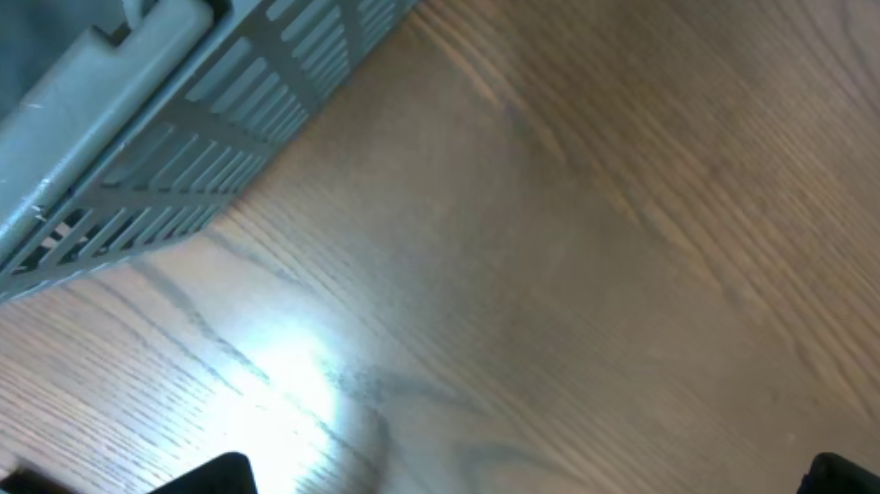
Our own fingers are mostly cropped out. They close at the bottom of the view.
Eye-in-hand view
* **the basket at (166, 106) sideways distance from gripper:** Left 10 cm.
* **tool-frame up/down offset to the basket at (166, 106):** Up 5 cm.
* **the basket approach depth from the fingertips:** 10 cm.
